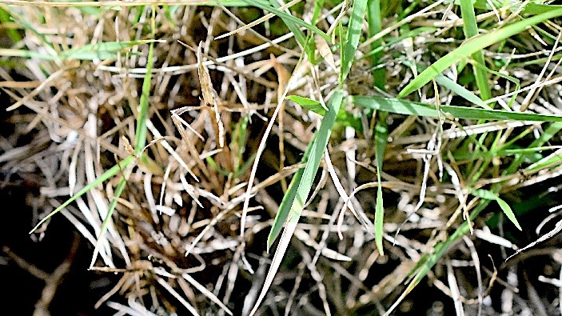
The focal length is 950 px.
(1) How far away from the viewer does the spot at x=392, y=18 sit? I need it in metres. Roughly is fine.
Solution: 0.23 metres
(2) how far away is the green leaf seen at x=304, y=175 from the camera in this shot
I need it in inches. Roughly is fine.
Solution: 8 inches
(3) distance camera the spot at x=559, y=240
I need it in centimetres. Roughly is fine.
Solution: 25 centimetres
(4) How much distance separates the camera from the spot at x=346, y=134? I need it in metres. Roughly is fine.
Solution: 0.24 metres
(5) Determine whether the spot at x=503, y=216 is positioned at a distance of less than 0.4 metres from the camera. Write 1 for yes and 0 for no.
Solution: 1
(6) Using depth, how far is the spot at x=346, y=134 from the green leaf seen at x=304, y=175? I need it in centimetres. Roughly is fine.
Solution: 3 centimetres
